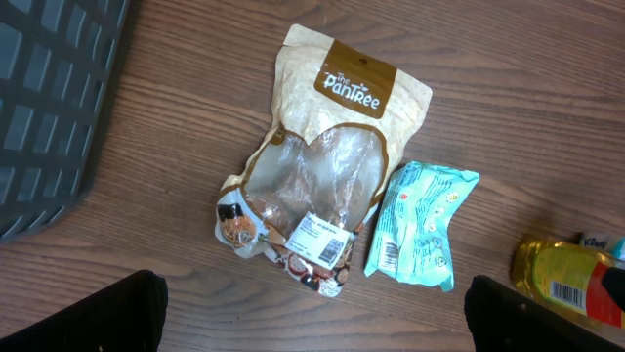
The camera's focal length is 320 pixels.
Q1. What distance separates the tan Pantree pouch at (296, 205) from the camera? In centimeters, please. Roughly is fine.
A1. 28 cm.

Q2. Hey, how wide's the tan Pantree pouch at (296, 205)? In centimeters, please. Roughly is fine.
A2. 12 cm.

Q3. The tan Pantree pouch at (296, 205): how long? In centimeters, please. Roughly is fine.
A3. 21 cm.

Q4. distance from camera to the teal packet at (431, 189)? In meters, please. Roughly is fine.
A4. 0.29 m.

